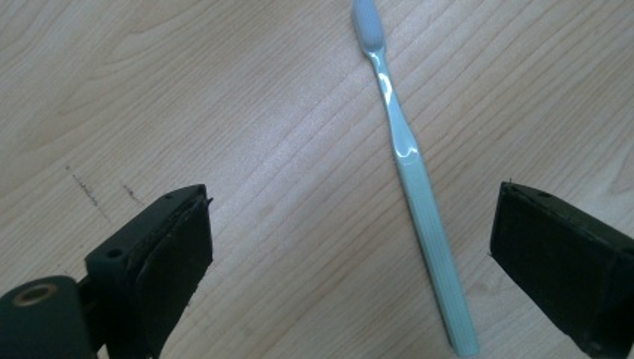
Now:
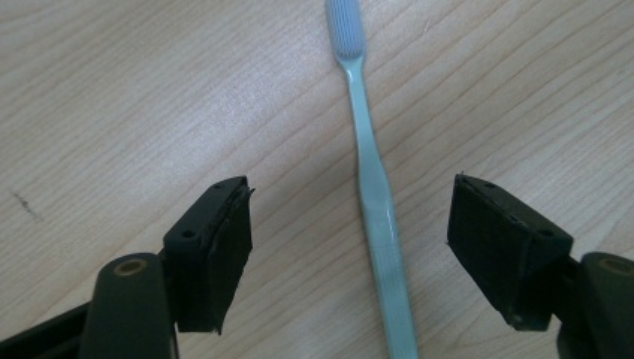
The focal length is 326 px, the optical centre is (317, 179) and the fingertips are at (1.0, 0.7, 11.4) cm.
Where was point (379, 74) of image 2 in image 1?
[398, 59]
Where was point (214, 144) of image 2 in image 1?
[273, 130]
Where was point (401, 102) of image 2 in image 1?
[419, 78]
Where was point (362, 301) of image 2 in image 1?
[408, 252]
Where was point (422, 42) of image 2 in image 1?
[429, 32]
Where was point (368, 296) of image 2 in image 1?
[412, 247]
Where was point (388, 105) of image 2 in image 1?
[408, 82]
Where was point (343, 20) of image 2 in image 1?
[366, 21]
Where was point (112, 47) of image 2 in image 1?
[197, 66]
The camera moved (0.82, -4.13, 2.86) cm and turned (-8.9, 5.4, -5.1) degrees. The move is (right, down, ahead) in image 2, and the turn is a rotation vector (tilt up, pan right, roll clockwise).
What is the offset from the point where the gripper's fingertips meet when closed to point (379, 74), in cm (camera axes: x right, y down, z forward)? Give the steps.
In image 1: (398, 59)
Lens distortion: small
Corrected for the turn = (398, 59) rotated by (8.9, -5.4, 5.1) degrees = (384, 8)
Parallax in y = 8 - 74 = -66 px
Pixels from centre = 8 - 179 = -171 px
Depth = (focal length * move down - pixels from centre * move ahead) / parallax = (326 * (-4.13) - (-171) * 2.86) / (-66) = (-1346.38 - (-489.06)) / (-66) = -857.32 / (-66) = 13.0 cm
Right of the camera = (x - centre x) * depth / focal length = (379 - 317) * 13.0 / 326 = 2.5 cm
Down from the camera = (y - centre y) * depth / focal length = (74 - 179) * 13.0 / 326 = -4.2 cm
Offset = (right, down, depth) - fingertips = (2.5, -4.2, 13.0) - (1.0, 0.7, 11.4) = (1.5, -4.9, 1.6) cm
Between the fingers? no
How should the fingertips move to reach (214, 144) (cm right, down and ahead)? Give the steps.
In image 1: (273, 130)
Lens distortion: small
Corrected for the turn = (273, 130) rotated by (8.9, -5.4, 5.1) degrees = (246, 70)
Parallax in y = 70 - 144 = -74 px
Pixels from centre = 70 - 179 = -109 px
Depth = (focal length * move down - pixels from centre * move ahead) / parallax = (326 * (-4.13) - (-109) * 2.86) / (-74) = (-1346.38 - (-311.74)) / (-74) = -1034.64 / (-74) = 14.0 cm
Right of the camera = (x - centre x) * depth / focal length = (214 - 317) * 14.0 / 326 = -4.4 cm
Down from the camera = (y - centre y) * depth / focal length = (144 - 179) * 14.0 / 326 = -1.5 cm
Offset = (right, down, depth) - fingertips = (-4.4, -1.5, 14.0) - (1.0, 0.7, 11.4) = (-5.4, -2.2, 2.6) cm
Between the fingers? no
